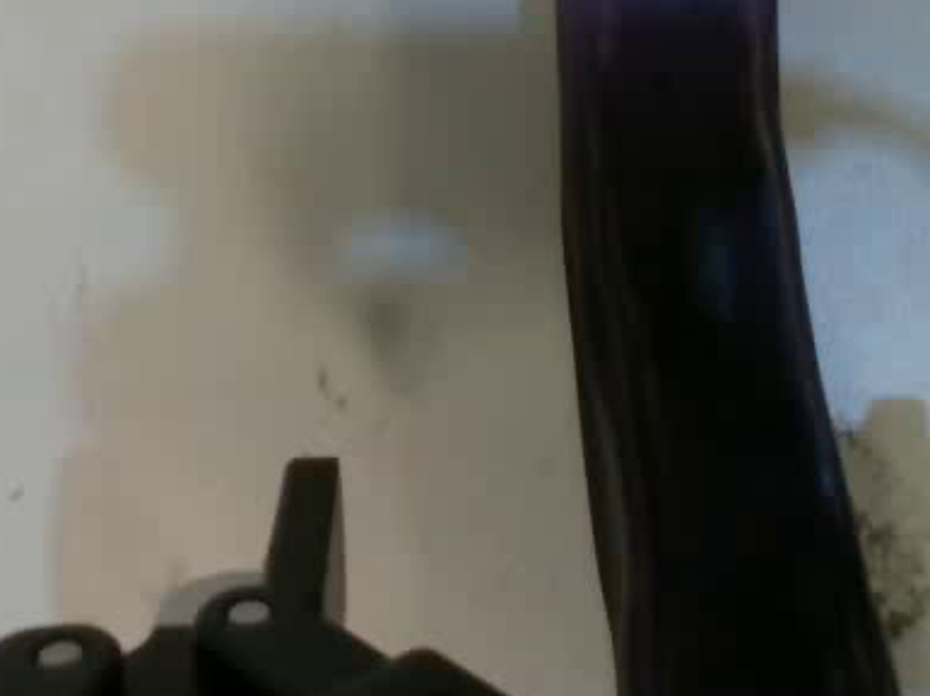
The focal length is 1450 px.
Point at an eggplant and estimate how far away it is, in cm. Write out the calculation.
Position in the image: (740, 608)
Edges: (565, 221), (792, 188)
Size in the image = √((792 − 565)² + (221 − 188)²) = 229 px
Actual size ≈ 3.0 cm
Depth = focal length × actual size ÷ size in the image = 1450 × 3.0 ÷ 229 = 19.0 cm
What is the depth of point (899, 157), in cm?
21.3
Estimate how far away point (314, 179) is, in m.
0.23
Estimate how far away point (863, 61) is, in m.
0.21
